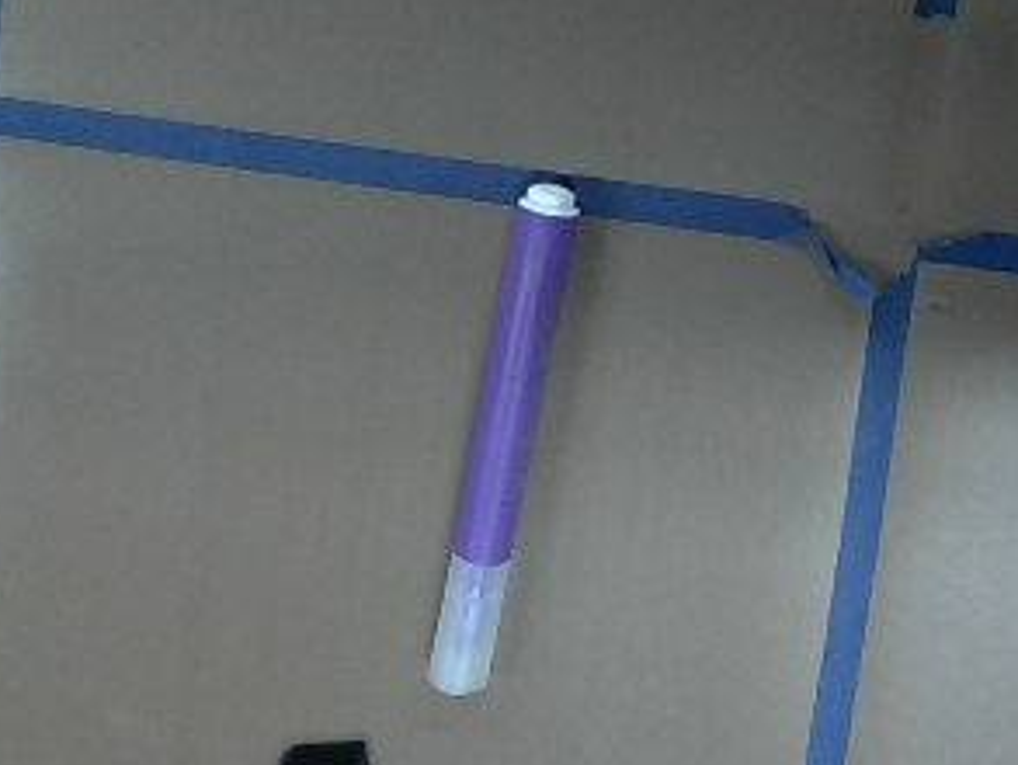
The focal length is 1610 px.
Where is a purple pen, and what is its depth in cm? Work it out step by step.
Pixel: (540, 248)
Edge pixels: (452, 694), (552, 186)
Apparent span = √((552 - 452)² + (694 - 186)²) = 518 px
Physical span ≈ 13.6 cm
Depth = focal length · physical span / apparent span = 1610 · 13.6 / 518 = 42.3 cm
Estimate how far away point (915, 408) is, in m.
0.409
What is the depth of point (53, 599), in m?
0.422
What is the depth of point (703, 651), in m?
0.419
